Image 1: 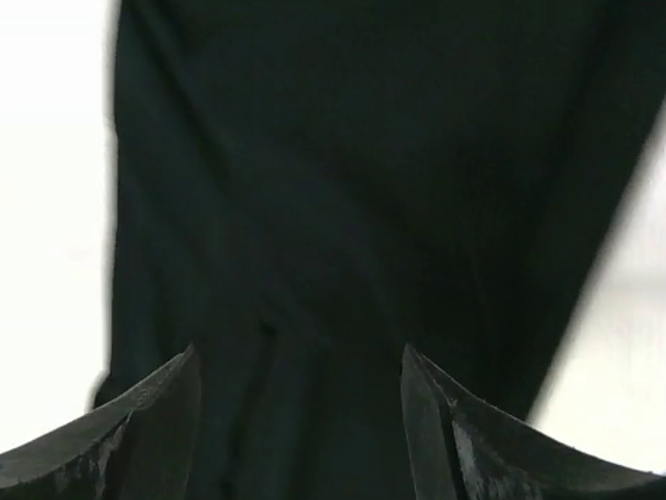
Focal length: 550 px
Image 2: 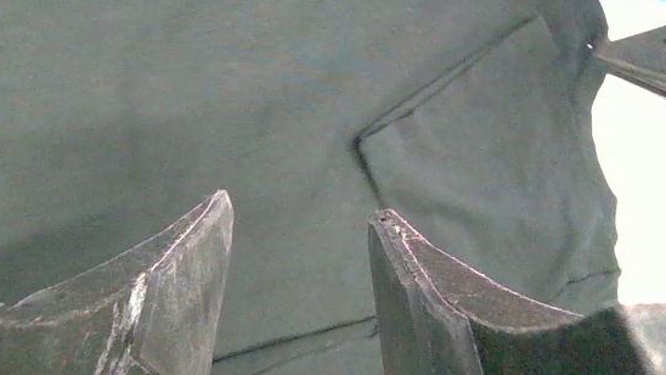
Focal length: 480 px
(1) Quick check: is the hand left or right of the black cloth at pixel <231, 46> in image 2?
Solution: Right.
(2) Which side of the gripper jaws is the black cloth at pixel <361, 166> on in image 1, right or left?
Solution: Right.
